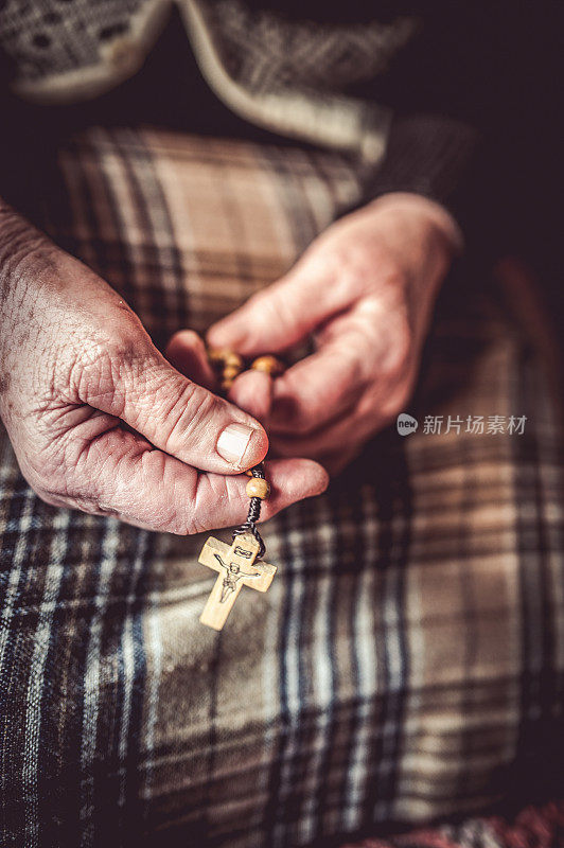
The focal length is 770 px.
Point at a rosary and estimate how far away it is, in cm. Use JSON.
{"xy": [247, 534], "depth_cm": 28.3}
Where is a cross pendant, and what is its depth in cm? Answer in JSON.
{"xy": [232, 575], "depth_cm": 28.3}
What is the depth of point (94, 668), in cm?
31.3
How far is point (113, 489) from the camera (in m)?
0.275
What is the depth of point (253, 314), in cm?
34.7
